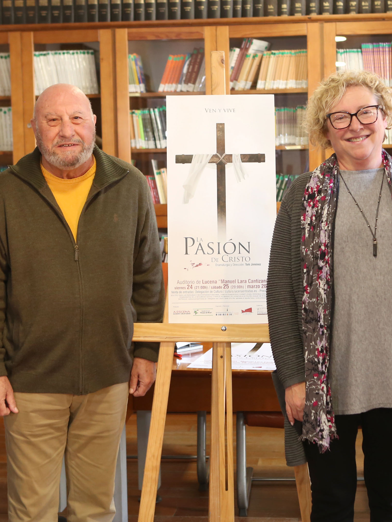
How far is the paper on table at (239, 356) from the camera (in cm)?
261.9
